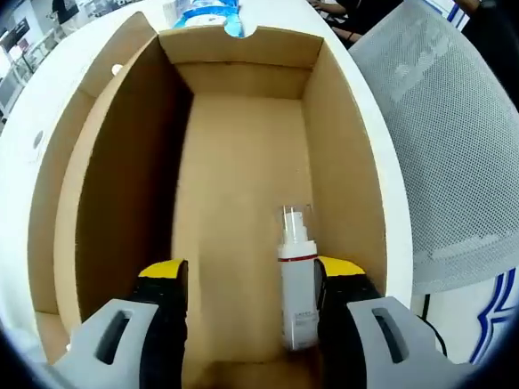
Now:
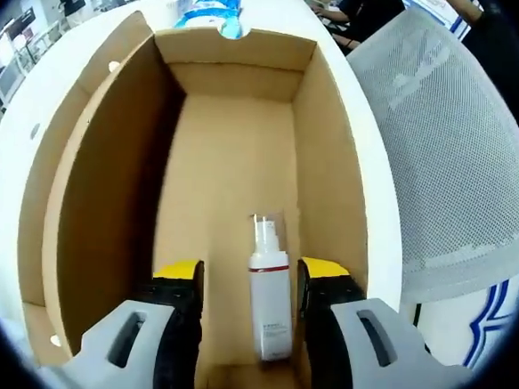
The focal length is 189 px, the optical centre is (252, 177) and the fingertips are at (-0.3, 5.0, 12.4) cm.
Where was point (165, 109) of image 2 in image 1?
[173, 110]
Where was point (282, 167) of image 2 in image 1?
[295, 164]
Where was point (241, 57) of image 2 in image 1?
[248, 55]
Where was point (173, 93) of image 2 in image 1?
[180, 93]
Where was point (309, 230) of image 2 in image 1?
[324, 225]
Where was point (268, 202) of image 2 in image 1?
[284, 197]
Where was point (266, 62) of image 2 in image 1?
[273, 60]
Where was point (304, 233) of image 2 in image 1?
[320, 227]
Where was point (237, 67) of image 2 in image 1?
[244, 65]
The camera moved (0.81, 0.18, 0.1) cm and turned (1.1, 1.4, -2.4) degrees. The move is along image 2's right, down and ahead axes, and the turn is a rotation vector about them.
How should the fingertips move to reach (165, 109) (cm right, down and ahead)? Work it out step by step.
Same point in image 1: (173, 110)
Lens distortion: too large to triangulate
Estimated depth ≈ 17.3 cm
Right of the camera ≈ -9.2 cm
Down from the camera ≈ -7.1 cm
Offset = (right, down, depth) − fingertips = (-9.2, -7.1, 17.3) − (-0.3, 5.0, 12.4) = (-8.9, -12.1, 4.9) cm
Between the fingers? no
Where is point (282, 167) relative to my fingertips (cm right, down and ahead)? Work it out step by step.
Same point in image 1: (295, 164)
Lens distortion: small
Without the rotation = (295, 164) rotated by (-1.1, -1.4, 2.4) degrees = (291, 169)
Disparity in x = 291 − 282 = 9 px, too small to triangulate
Estimated depth ≈ 18.0 cm
Right of the camera = (x − centre x) × depth ÷ focal length = (282 − 252) × 18.0 ÷ 189 = 2.9 cm
Down from the camera = (y − centre y) × depth ÷ focal length = (167 − 177) × 18.0 ÷ 189 = -1.0 cm
Offset = (right, down, depth) − fingertips = (2.9, -1.0, 18.0) − (-0.3, 5.0, 12.4) = (3.2, -6.0, 5.6) cm
Between the fingers? no
